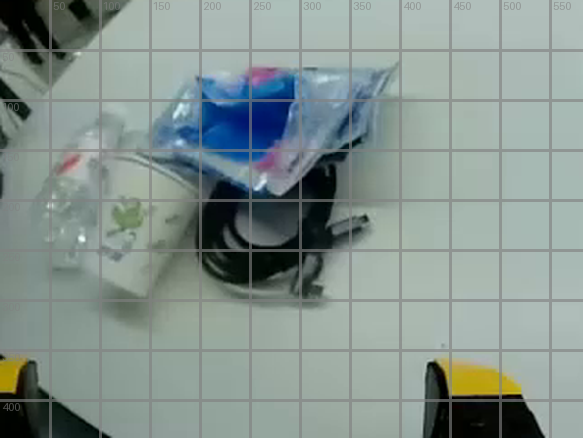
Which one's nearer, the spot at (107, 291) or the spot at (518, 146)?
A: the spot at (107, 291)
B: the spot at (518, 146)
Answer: B
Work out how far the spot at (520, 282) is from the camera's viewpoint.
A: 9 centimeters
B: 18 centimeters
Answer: B
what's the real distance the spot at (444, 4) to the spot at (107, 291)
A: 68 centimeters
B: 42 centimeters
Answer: B
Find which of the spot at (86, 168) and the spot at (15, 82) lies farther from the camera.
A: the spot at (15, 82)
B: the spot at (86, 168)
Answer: A
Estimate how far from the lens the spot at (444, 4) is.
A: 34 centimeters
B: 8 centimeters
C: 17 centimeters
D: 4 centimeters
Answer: A
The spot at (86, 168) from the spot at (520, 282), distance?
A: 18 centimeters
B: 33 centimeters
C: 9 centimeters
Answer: B
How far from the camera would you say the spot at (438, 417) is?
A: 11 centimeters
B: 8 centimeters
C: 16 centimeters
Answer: B
